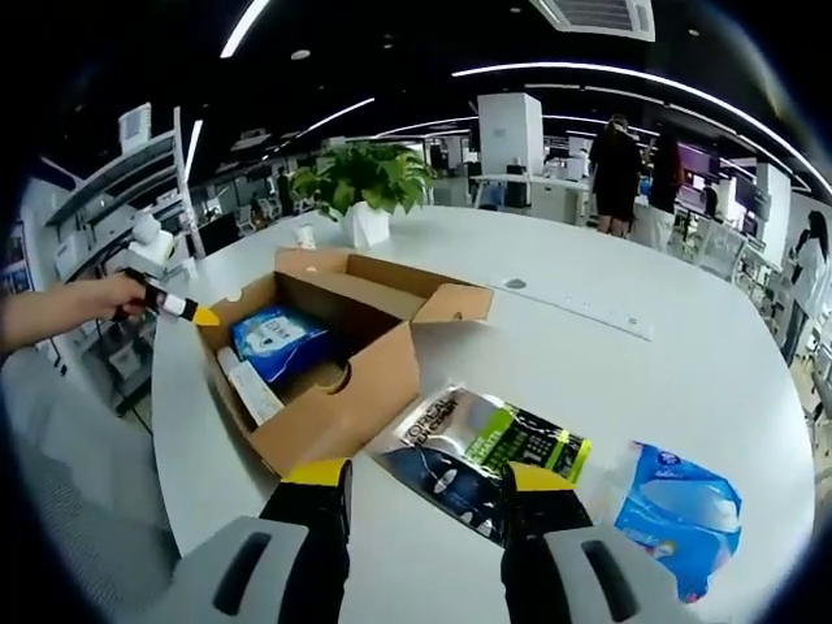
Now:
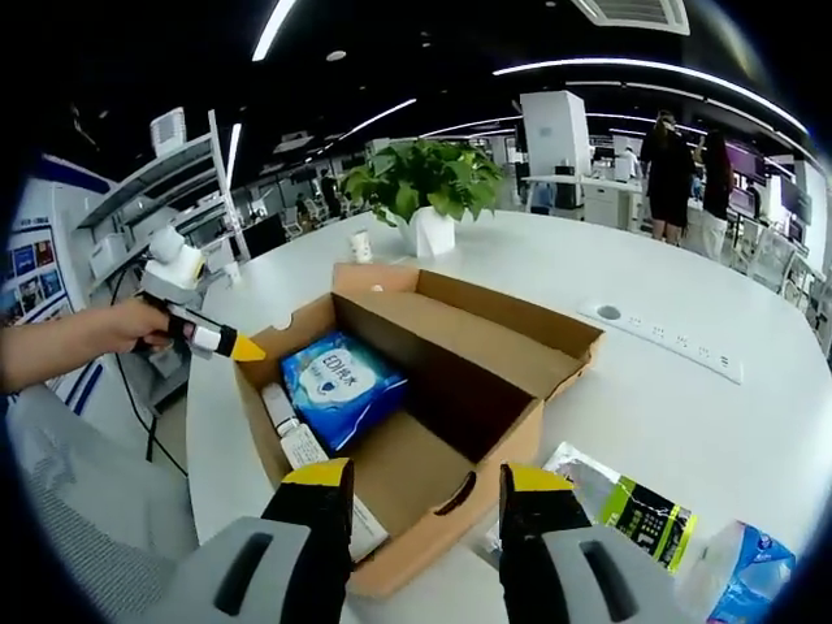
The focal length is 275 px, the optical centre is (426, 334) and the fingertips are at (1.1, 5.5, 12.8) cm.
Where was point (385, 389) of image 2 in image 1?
[310, 338]
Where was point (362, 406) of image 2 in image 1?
[290, 350]
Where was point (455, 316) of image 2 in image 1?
[377, 288]
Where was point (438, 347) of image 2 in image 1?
[345, 298]
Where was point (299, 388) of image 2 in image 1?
[246, 345]
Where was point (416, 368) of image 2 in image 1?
[334, 321]
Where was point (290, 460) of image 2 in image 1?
[236, 387]
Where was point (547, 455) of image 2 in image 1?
[438, 385]
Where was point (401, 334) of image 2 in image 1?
[322, 294]
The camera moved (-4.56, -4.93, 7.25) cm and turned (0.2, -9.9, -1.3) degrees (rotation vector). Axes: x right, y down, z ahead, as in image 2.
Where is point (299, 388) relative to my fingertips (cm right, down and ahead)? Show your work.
In image 1: (246, 345)
Lens distortion: too large to triangulate
Depth ≈ 28.2 cm
Right of the camera ≈ -14.3 cm
Down from the camera ≈ 6.0 cm
From the fingertips = (right, down, depth) - fingertips = (-14.3, 6.0, 28.2) - (1.1, 5.5, 12.8) = (-15.4, 0.5, 15.4) cm
Between the fingers? no
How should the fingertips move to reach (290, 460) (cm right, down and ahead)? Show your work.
In image 1: (236, 387)
Lens distortion: too large to triangulate
Depth ≈ 17.0 cm
Right of the camera ≈ -10.1 cm
Down from the camera ≈ 9.3 cm
From the fingertips = (right, down, depth) - fingertips = (-10.1, 9.3, 17.0) - (1.1, 5.5, 12.8) = (-11.2, 3.8, 4.2) cm
Between the fingers? no
